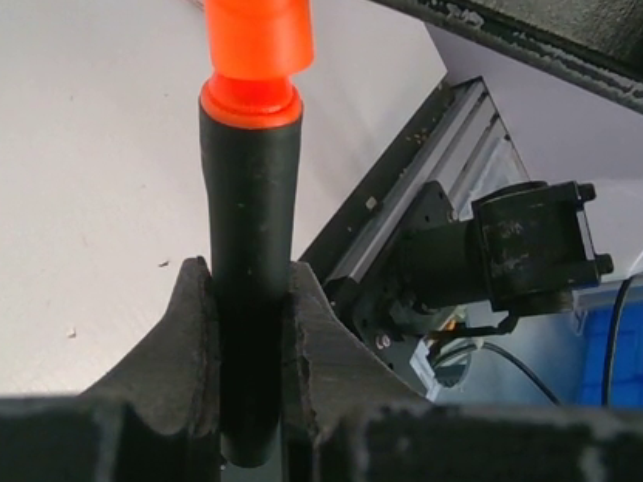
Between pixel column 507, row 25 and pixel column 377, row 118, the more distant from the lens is pixel column 377, row 118.
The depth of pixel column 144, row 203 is 35.9 centimetres.
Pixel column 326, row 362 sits 9.0 centimetres from the camera.
